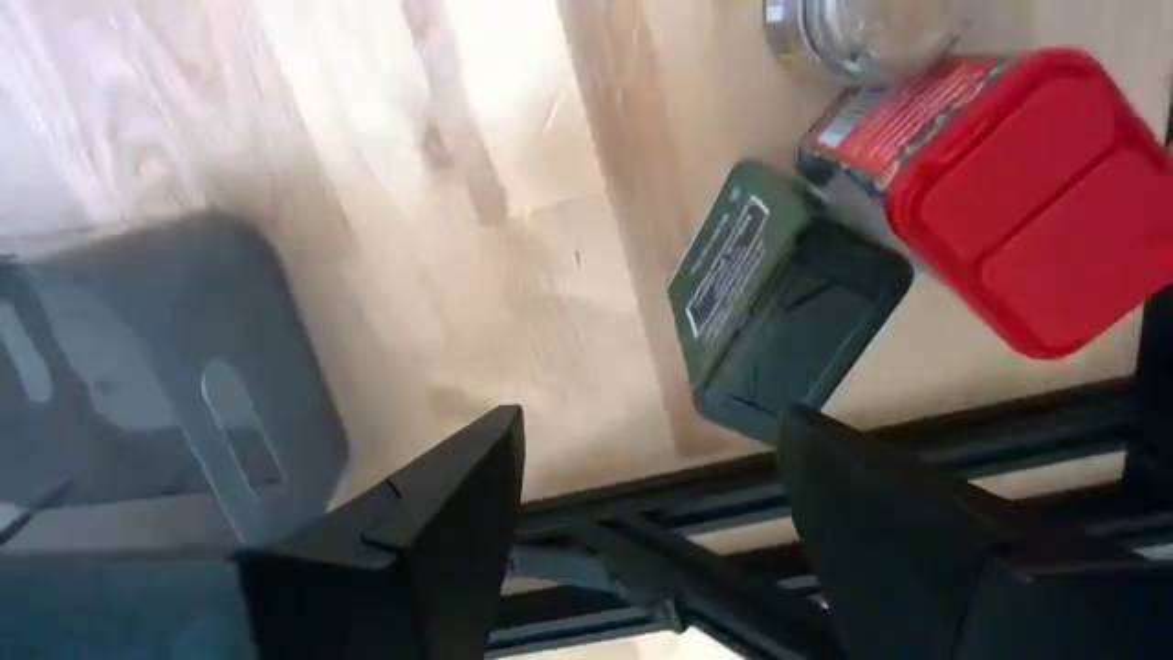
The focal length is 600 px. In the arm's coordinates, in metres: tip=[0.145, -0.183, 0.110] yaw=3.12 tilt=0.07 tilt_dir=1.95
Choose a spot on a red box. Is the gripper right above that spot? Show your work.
Red box: at (1027, 202)
Spot straight below the gripper: (611, 256)
Offset right in the picture: about 0.083 m
Offset up in the picture: about 0.037 m
Picture right, in the arm's axes = (cos(yaw), sin(yaw)) = (cos(3.12), sin(3.12)) = (-1.000, 0.022)
Picture up, in the arm's axes = (-sin(yaw), cos(yaw)) = (-0.022, -1.000)
Move = offset right * picture right + offset up * picture up = 0.083 * (-1.000, 0.022) + 0.037 * (-0.022, -1.000) = (-0.084, -0.035) m
Goal = tip + move = (0.145, -0.183) + (-0.084, -0.035) = (0.061, -0.218) m
Distance to move = sqrt((-0.084)^2 + (-0.035)^2) = 0.091 m
Lined up (within 0.02 m)? 0.091 >= 0.02, so no
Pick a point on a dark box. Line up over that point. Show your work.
Dark box: at (779, 301)
Spot straight below the gripper: (611, 256)
Offset right in the picture: about 0.036 m
Offset up in the picture: about 0.013 m (measured parallel to the ground, though from here the point appears below the landing spot)
Picture right, in the arm's axes = (cos(yaw), sin(yaw)) = (cos(3.12), sin(3.12)) = (-1.000, 0.022)
Picture up, in the arm's axes = (-sin(yaw), cos(yaw)) = (-0.022, -1.000)
Move = offset right * picture right + offset up * picture up = 0.036 * (-1.000, 0.022) + 0.013 * (-0.022, -1.000) = (-0.036, -0.012) m
Goal = tip + move = (0.145, -0.183) + (-0.036, -0.012) = (0.109, -0.195) m
Distance to move = sqrt((-0.036)^2 + (-0.012)^2) = 0.038 m
Lined up before the move (within 0.02 m)? 0.038 >= 0.02, so no
